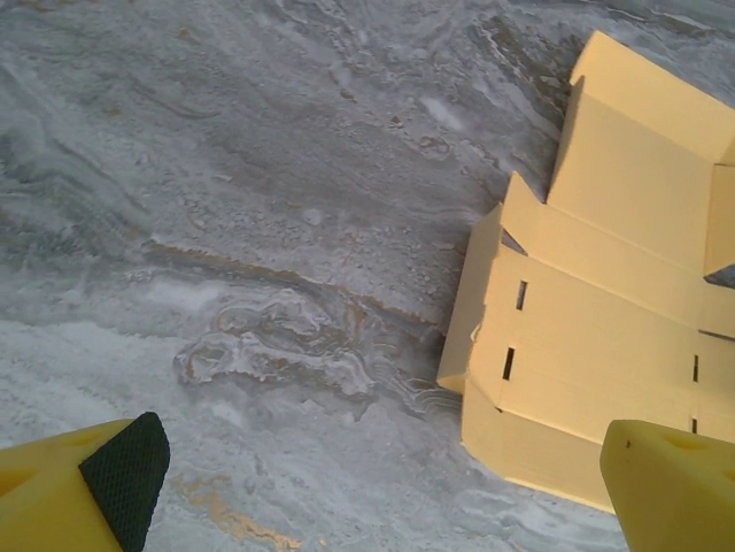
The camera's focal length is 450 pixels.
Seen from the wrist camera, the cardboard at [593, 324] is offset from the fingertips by 14.4 centimetres right.
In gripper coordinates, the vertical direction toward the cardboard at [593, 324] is down.
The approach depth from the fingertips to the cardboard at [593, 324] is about 19.0 centimetres.
